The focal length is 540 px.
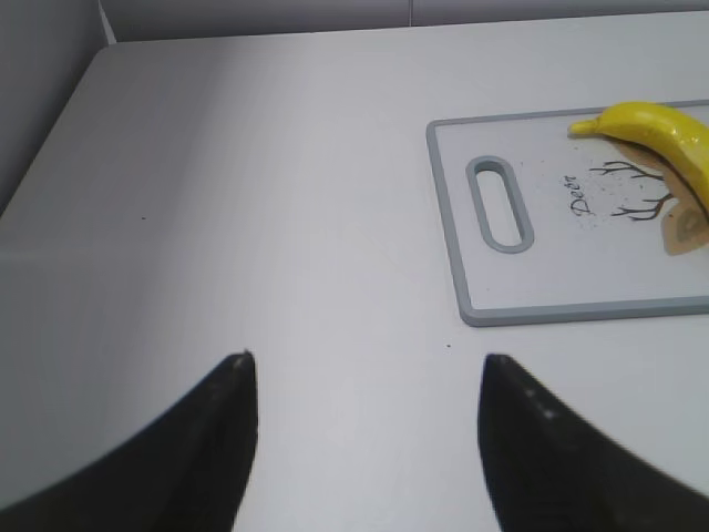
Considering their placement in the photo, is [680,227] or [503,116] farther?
[503,116]

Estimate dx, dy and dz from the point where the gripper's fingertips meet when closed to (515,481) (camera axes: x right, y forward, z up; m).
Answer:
(0.027, -0.019, -0.010)

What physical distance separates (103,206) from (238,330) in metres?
0.197

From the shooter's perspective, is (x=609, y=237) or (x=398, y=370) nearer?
(x=398, y=370)

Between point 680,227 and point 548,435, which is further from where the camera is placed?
point 680,227

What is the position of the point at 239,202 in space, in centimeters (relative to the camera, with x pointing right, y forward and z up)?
(-10.6, 48.7, 4.3)

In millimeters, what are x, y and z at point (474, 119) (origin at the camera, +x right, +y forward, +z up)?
(114, 529, 127)

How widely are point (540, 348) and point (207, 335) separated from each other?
237 millimetres

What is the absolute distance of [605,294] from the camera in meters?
0.395

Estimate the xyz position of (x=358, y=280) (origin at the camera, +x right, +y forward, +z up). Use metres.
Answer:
(0.001, 0.423, -0.024)

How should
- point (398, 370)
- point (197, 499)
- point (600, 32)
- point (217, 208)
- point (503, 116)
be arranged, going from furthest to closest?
point (600, 32) → point (503, 116) → point (217, 208) → point (398, 370) → point (197, 499)

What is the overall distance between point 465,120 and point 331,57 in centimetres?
19.3

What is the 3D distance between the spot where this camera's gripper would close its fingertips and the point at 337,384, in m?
0.257

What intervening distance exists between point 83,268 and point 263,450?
0.226 m

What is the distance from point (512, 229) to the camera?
441mm

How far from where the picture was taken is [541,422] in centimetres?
9.0

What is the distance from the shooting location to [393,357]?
0.379m

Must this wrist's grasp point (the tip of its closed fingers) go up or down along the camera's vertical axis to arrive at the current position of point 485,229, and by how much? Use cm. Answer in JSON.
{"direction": "up", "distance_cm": 4.8}

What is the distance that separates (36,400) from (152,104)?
33.8cm

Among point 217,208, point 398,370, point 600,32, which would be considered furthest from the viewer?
point 600,32

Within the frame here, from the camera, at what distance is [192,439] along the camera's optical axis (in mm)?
83

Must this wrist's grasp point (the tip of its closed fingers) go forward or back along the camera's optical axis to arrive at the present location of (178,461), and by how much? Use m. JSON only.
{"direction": "back", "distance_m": 0.044}

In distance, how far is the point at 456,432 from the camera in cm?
34.3

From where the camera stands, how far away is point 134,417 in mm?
364

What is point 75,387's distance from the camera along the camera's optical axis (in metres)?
0.381

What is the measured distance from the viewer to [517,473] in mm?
100

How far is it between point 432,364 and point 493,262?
3.88 inches
